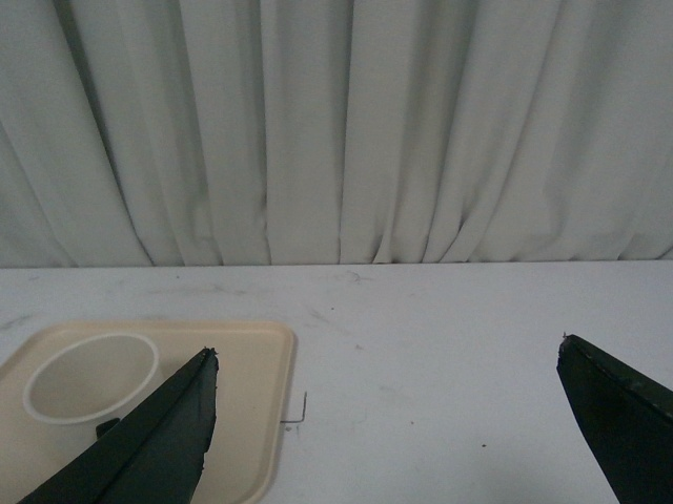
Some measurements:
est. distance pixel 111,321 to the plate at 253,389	22.2 centimeters
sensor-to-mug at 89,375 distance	37.3 centimeters
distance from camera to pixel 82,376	36.8 centimeters
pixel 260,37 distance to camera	43.6 centimeters
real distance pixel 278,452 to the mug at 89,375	18.2 centimeters
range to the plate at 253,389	42.9 centimeters
